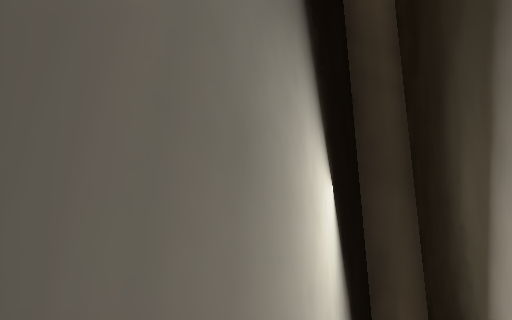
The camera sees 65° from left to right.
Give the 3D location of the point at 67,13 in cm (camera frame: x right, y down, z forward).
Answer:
(-3.2, -2.5, 6.8)

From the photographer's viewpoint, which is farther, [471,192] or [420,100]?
[420,100]

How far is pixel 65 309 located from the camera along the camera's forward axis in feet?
0.203

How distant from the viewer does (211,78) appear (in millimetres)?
127

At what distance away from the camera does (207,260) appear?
4.42 inches

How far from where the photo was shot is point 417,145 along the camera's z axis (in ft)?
2.480

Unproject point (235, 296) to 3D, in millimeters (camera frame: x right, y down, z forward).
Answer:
(-7, 44, 130)

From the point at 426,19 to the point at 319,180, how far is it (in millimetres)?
296

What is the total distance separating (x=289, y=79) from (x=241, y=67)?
96 mm

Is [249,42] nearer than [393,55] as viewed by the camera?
Yes

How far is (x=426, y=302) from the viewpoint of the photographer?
885mm

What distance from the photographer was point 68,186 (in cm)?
6.5

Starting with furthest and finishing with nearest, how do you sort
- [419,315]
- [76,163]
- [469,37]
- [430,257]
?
[419,315], [430,257], [469,37], [76,163]

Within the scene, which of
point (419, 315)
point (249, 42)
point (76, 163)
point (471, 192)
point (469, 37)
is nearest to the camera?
point (76, 163)

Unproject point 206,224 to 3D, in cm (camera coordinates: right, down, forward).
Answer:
(-1.4, 1.8, 11.4)

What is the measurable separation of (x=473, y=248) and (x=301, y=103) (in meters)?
0.209

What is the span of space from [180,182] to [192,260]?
20 mm

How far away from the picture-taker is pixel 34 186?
0.192 feet

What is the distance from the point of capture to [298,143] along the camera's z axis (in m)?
0.259

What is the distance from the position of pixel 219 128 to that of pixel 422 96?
0.553 meters

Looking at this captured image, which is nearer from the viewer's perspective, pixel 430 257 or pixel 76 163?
pixel 76 163

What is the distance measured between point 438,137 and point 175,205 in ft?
1.519

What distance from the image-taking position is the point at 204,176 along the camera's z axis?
0.116 meters
